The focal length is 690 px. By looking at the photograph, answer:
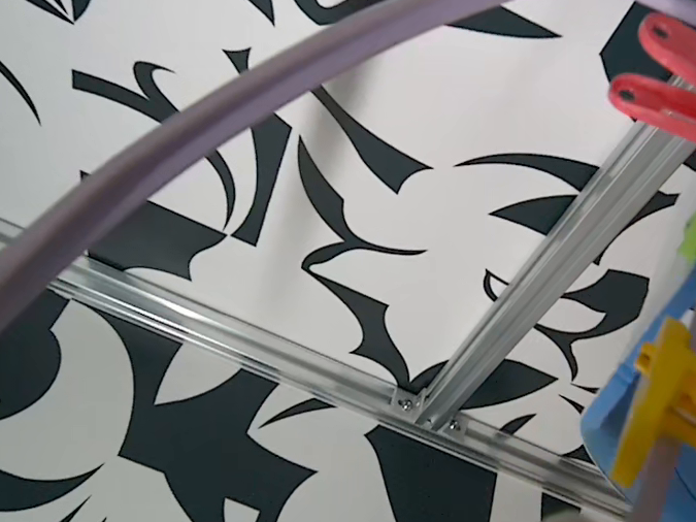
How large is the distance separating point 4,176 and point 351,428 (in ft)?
1.319

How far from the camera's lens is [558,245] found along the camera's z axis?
50.4cm

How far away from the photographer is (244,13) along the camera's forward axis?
0.469 m

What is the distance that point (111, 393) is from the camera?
0.740 meters

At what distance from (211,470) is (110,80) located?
362mm

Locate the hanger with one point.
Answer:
[128, 171]

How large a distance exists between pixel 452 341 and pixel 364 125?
0.254m

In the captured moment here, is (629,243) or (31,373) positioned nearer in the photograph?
(629,243)

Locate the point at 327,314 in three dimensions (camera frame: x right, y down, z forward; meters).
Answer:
(-0.015, 0.049, 0.710)

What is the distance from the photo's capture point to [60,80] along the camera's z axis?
22.58 inches

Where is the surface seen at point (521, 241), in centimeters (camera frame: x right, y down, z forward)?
(14.2, -1.4, 54.4)

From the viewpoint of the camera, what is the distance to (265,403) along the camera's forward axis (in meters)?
0.769

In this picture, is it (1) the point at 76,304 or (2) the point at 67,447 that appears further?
(1) the point at 76,304

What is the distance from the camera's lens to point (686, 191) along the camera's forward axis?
17.85 inches

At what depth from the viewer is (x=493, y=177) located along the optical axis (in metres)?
0.504

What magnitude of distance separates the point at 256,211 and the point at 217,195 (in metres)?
0.035

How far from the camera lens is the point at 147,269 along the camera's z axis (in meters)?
0.751

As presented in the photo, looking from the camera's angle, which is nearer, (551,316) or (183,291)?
(551,316)
